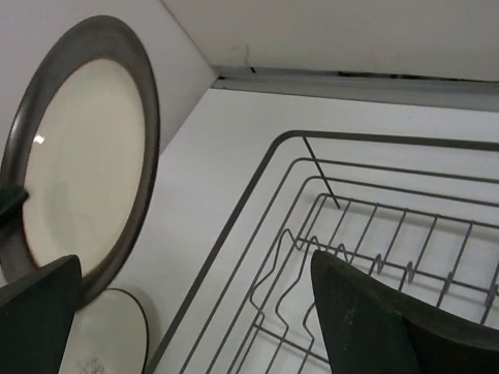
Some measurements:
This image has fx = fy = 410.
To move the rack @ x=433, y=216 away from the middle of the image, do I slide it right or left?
right
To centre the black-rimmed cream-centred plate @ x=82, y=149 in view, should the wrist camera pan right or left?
left
